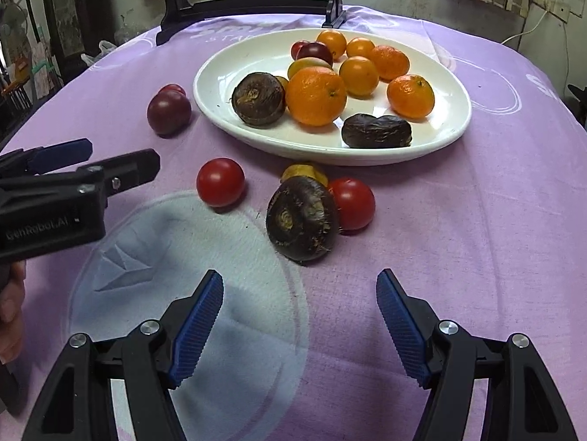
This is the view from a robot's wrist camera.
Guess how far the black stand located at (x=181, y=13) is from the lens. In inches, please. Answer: The depth is 17 inches.
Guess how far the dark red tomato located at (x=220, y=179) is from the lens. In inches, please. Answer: The depth is 6 inches.
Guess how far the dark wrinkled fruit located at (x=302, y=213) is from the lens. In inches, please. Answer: The depth is 5 inches.
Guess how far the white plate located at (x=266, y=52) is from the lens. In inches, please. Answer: The depth is 11 inches.
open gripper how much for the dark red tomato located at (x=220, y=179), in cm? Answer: It measures about 3 centimeters.
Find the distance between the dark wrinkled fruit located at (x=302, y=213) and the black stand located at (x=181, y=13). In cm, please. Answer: About 58 centimeters apart.
